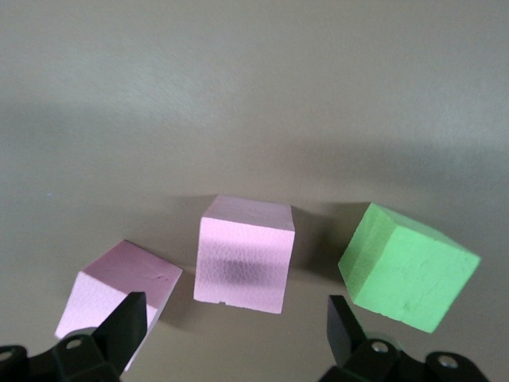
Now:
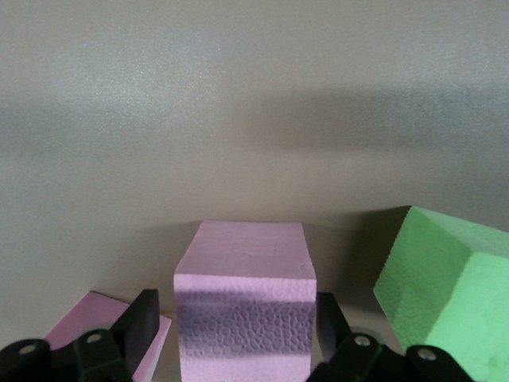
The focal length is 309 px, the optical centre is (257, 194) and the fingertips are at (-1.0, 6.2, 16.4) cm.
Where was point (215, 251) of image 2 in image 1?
[228, 210]
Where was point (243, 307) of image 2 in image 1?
[244, 245]
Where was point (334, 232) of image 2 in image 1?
[313, 216]
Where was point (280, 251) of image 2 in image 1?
[272, 216]
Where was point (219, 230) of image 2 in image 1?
[231, 201]
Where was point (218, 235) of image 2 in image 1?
[230, 203]
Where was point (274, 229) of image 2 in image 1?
[270, 205]
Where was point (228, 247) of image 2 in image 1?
[237, 210]
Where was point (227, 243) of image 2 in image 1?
[237, 208]
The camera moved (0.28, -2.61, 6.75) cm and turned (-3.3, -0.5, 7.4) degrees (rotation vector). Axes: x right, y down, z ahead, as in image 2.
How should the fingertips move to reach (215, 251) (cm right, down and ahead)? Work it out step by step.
In image 1: (228, 210)
Lens distortion: small
With the camera's turn undone = (228, 210) rotated by (3.3, 0.5, -7.4) degrees = (232, 196)
Disparity in y = 196 - 251 = -55 px
Pixels from centre = 196 - 194 = 2 px
Depth = (focal length · move down - pixels from centre · move ahead) / disparity = (309 · (-2.61) - 2 · 6.75) / (-55) = (-806.49 - 13.5) / (-55) = -819.99 / (-55) = 14.9 cm
Right of the camera = (x - centre x) · depth / focal length = (215 - 257) · 14.9 / 309 = -2.0 cm
Down from the camera = (y - centre y) · depth / focal length = (251 - 194) · 14.9 / 309 = 2.7 cm
Offset = (right, down, depth) - fingertips = (-2.0, 2.7, 14.9) - (-1.0, 6.2, 16.4) = (-1.0, -3.5, -1.5) cm
Would closing now pinch that exact spot? no
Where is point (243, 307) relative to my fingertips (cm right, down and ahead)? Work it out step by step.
In image 1: (244, 245)
Lens distortion: small
With the camera's turn undone = (244, 245) rotated by (3.3, 0.5, -7.4) degrees = (252, 228)
Disparity in y = 228 - 307 = -79 px
Pixels from centre = 228 - 194 = 34 px
Depth = (focal length · move down - pixels from centre · move ahead) / disparity = (309 · (-2.61) - 34 · 6.75) / (-79) = (-806.49 - 229.5) / (-79) = -1035.99 / (-79) = 13.1 cm
Right of the camera = (x - centre x) · depth / focal length = (243 - 257) · 13.1 / 309 = -0.6 cm
Down from the camera = (y - centre y) · depth / focal length = (307 - 194) · 13.1 / 309 = 4.8 cm
Offset = (right, down, depth) - fingertips = (-0.6, 4.8, 13.1) - (-1.0, 6.2, 16.4) = (0.4, -1.4, -3.3) cm
Would closing now pinch that exact spot? maybe
